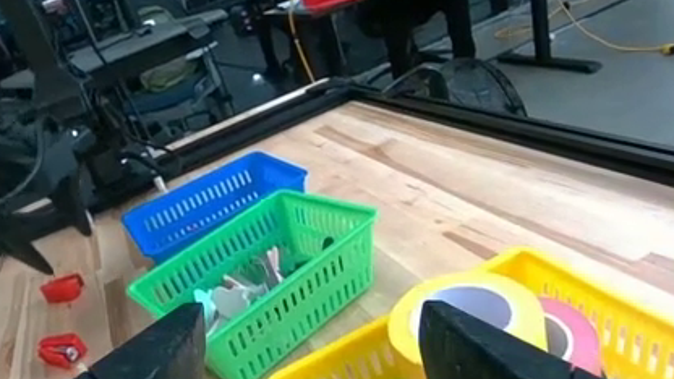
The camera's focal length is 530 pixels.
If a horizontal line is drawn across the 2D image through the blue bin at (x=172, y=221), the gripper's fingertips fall below it.
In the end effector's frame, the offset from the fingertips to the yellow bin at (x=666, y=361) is 14.7 cm to the right, 6.5 cm down and 8.0 cm forward.
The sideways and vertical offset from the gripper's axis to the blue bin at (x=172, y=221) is 10.8 cm to the left and 11.5 cm down.
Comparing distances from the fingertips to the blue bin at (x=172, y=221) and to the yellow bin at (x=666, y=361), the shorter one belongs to the yellow bin.
